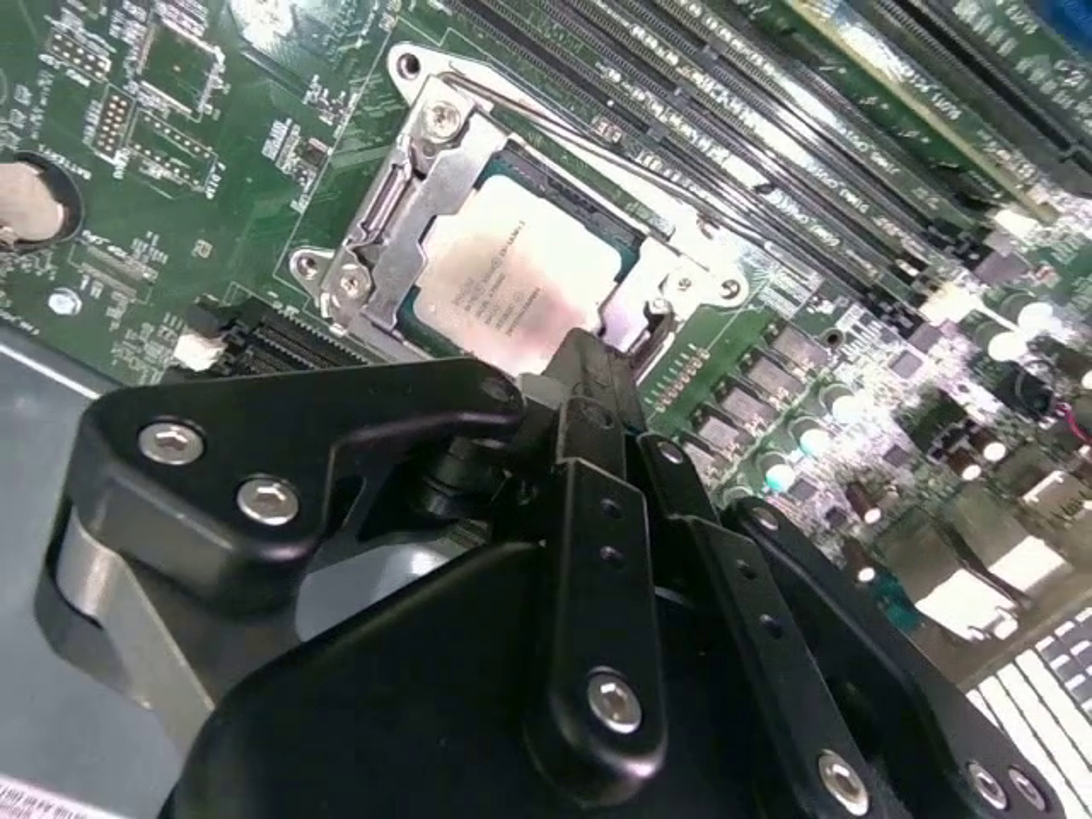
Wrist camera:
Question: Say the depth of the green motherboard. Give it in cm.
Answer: 15.9

